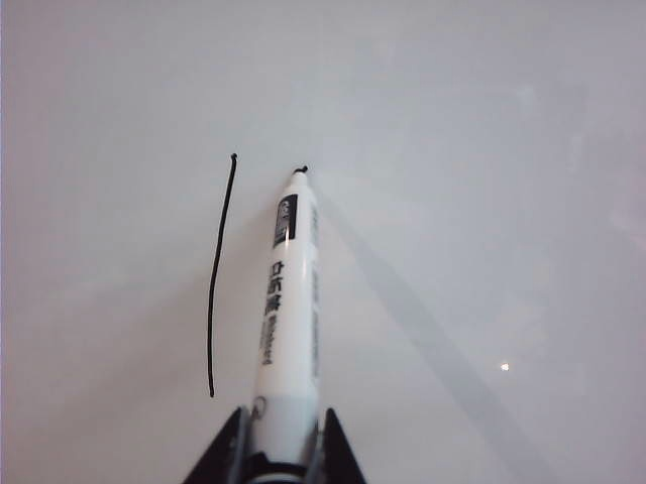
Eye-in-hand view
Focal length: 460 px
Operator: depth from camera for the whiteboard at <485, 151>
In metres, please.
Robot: ~0.173 meters
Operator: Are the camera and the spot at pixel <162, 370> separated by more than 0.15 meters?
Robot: yes
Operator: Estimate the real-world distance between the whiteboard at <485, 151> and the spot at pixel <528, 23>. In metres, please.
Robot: ~0.045 meters
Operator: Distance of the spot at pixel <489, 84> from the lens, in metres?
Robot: ~0.166 meters
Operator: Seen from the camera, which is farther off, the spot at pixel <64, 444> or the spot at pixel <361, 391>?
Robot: the spot at pixel <64, 444>
